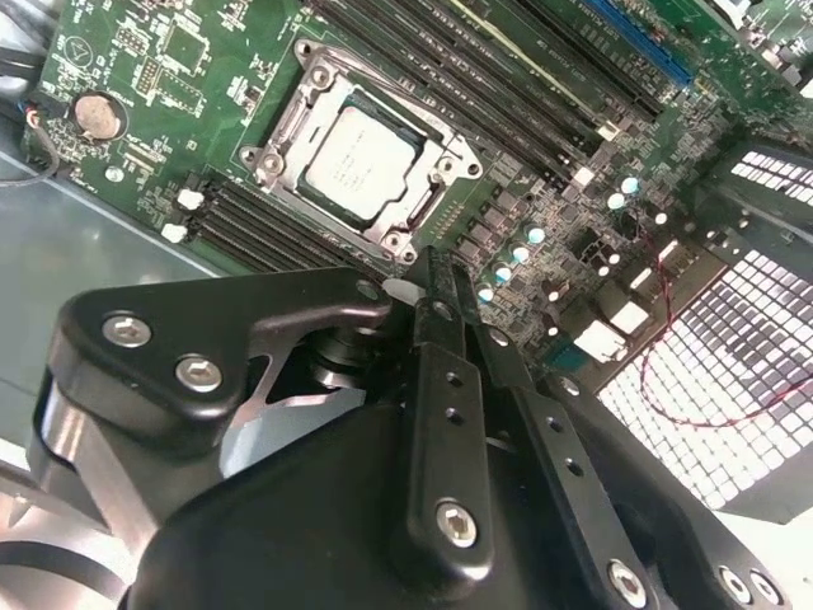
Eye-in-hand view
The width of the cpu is 44 millimetres.
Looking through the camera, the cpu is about 242 millimetres away.
